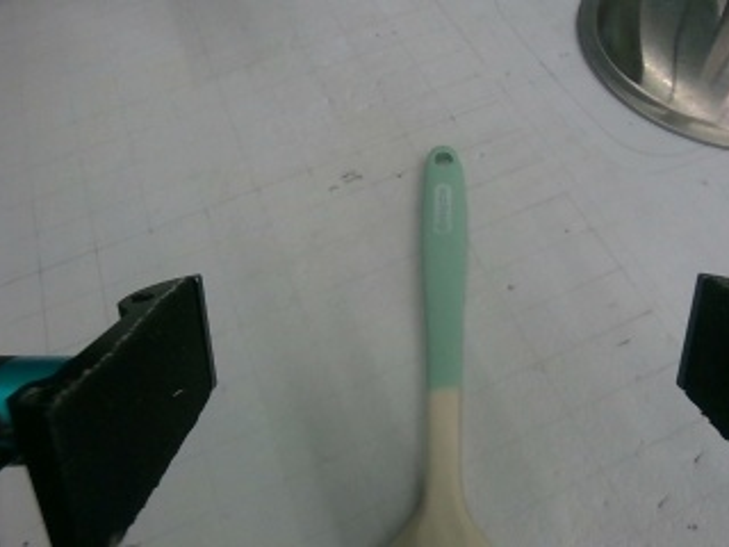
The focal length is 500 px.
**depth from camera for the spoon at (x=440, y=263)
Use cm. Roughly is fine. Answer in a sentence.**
Measured from the camera, the spoon at (x=440, y=263) is 19 centimetres away.

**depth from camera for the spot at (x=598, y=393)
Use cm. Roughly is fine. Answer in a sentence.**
Measured from the camera, the spot at (x=598, y=393) is 16 centimetres away.

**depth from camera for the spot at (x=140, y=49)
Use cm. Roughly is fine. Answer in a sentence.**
Measured from the camera, the spot at (x=140, y=49) is 27 centimetres away.

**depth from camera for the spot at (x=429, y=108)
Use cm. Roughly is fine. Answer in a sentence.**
Measured from the camera, the spot at (x=429, y=108) is 23 centimetres away.

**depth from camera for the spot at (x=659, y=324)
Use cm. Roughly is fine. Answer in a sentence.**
Measured from the camera, the spot at (x=659, y=324) is 17 centimetres away.

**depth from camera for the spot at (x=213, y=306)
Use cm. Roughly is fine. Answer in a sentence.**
Measured from the camera, the spot at (x=213, y=306) is 19 centimetres away.

